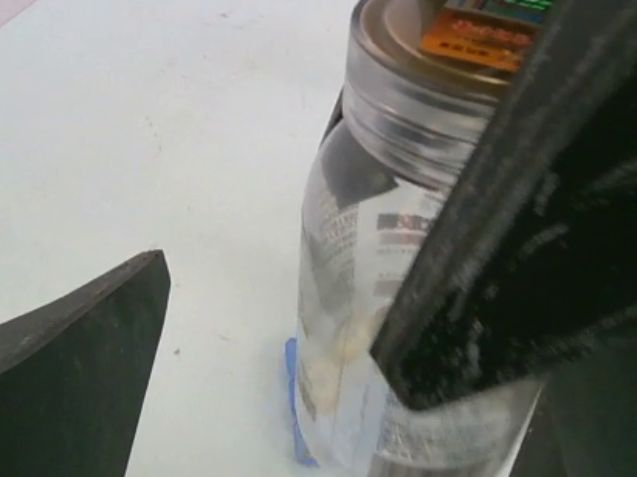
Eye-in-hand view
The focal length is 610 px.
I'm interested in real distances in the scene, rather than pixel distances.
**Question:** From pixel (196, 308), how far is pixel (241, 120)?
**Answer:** 20.8 centimetres.

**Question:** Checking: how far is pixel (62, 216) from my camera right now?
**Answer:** 55.8 centimetres.

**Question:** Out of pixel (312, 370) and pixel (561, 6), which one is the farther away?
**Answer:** Pixel (312, 370).

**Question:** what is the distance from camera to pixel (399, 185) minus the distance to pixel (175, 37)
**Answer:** -59.8 centimetres.

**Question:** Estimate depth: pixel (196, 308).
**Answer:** 49.4 centimetres.

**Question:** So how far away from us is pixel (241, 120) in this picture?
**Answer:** 60.5 centimetres.

